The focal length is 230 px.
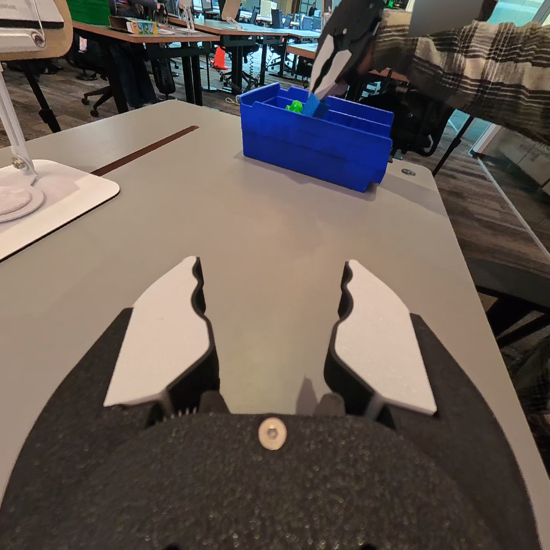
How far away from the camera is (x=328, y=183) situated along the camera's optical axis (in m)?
0.461

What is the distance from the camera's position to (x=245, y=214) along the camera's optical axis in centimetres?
35.3

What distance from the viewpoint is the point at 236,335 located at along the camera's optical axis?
22.1cm

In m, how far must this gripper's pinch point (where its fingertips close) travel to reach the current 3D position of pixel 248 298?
0.117

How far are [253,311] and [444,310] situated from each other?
0.232m

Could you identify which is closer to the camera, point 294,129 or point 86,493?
point 86,493

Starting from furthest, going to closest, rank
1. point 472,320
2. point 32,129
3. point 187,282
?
point 32,129, point 472,320, point 187,282

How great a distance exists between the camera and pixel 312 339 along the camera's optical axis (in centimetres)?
23.0

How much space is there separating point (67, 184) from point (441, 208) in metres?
0.645

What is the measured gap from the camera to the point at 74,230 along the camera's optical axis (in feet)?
0.920

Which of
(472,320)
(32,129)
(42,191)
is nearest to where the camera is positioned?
(472,320)

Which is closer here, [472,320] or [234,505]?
[234,505]

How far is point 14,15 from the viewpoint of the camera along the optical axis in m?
0.224

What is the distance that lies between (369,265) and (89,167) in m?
0.466

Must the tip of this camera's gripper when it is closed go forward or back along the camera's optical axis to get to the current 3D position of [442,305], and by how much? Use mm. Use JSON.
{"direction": "forward", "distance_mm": 141}

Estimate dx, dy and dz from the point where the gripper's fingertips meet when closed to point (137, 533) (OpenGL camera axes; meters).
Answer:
(-0.021, -0.051, 0.107)

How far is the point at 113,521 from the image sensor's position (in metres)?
0.038

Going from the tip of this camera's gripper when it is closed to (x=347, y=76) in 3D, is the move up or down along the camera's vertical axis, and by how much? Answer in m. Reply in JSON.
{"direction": "up", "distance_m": 0.328}

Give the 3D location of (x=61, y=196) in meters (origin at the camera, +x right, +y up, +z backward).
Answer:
(-0.290, 0.107, -0.313)

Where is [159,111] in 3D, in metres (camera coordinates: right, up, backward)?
(-0.301, 0.423, -0.599)

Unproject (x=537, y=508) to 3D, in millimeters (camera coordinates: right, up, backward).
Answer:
(188, -167, -165)

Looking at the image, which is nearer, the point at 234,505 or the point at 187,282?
the point at 234,505

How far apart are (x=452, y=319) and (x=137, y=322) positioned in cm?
32.3

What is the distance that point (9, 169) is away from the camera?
0.331m

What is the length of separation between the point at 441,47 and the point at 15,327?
635 millimetres

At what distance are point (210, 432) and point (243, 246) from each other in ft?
0.878

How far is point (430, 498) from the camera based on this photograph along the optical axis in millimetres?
41
